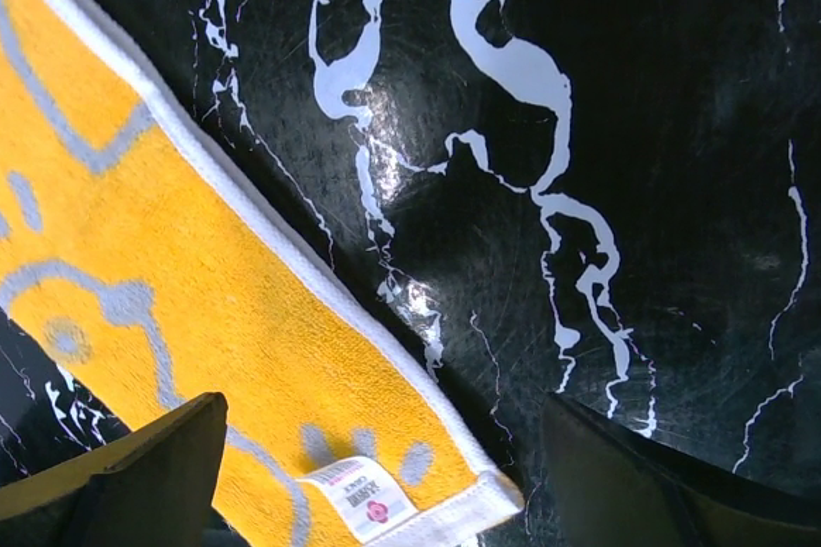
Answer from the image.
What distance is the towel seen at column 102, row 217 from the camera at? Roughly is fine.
roughly 180 millimeters
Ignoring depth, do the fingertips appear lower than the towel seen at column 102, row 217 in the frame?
yes
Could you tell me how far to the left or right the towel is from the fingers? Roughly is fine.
left: 92 millimeters
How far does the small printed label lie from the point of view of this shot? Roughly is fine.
roughly 204 millimeters
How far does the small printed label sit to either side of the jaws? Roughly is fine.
left: 7 millimeters
